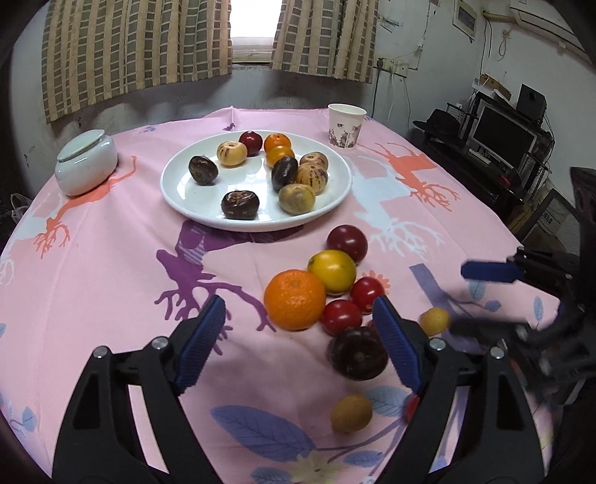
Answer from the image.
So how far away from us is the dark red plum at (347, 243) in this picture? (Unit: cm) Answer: Roughly 20.6 centimeters.
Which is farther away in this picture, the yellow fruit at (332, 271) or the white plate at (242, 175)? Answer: The white plate is further.
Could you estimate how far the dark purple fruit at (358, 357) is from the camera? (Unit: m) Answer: 0.136 meters from the camera.
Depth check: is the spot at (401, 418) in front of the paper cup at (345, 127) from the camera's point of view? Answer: yep
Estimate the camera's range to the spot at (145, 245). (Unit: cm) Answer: About 20.3 centimeters from the camera.
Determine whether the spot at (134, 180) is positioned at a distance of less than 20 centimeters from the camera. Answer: nope
